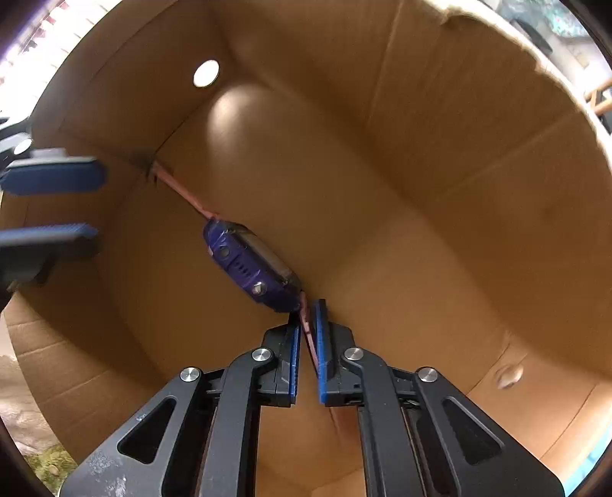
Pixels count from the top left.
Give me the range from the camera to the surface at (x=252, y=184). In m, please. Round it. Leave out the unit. 0.13
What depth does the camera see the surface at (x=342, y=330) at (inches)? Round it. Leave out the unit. 4
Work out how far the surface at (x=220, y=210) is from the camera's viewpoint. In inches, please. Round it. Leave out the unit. 5
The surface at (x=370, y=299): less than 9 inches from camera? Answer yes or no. yes
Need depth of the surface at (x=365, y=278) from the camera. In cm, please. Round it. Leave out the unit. 13
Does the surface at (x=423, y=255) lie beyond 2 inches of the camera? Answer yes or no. yes
